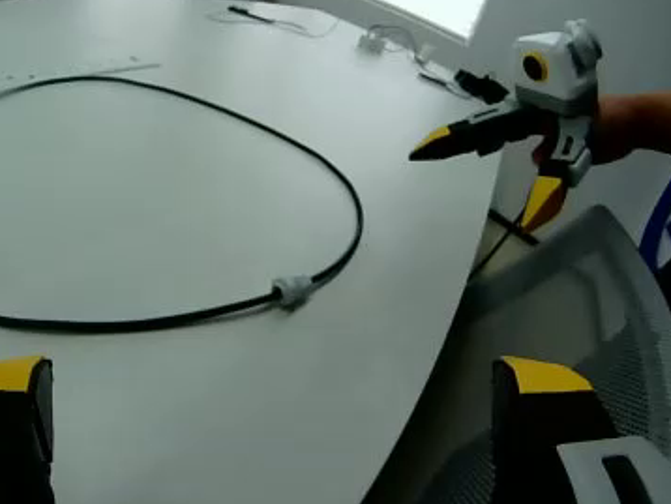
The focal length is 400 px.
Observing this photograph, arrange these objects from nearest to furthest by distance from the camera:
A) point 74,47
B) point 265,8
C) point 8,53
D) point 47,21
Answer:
point 8,53
point 74,47
point 47,21
point 265,8

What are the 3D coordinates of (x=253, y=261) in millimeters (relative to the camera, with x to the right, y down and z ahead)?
(-68, 8, 328)

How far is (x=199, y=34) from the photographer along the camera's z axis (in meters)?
0.782

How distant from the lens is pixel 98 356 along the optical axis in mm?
206

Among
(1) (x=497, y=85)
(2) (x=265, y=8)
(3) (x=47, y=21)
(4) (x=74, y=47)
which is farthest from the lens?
(1) (x=497, y=85)

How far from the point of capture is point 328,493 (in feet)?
0.679

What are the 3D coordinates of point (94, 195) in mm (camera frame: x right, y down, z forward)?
(-211, -44, 300)

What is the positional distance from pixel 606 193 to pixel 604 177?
0.107 metres

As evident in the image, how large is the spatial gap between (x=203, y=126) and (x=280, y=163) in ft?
0.372

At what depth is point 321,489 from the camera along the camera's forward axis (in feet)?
0.680

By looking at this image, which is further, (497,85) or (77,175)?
(497,85)

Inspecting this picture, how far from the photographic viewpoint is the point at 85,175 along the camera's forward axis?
31.2 cm

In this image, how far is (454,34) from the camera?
210.2 cm

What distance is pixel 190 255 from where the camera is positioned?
30.3 centimetres

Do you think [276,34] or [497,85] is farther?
[497,85]

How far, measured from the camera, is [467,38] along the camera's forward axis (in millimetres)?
2075

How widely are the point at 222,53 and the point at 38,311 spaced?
27.27 inches

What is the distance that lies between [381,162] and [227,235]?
318 mm

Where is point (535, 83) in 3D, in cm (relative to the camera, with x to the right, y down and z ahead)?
(18.3, -13.8, 29.7)

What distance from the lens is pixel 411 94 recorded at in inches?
40.74

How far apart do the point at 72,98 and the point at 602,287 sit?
0.622 m

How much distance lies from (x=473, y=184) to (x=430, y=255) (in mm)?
291

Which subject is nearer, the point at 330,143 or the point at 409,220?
the point at 409,220
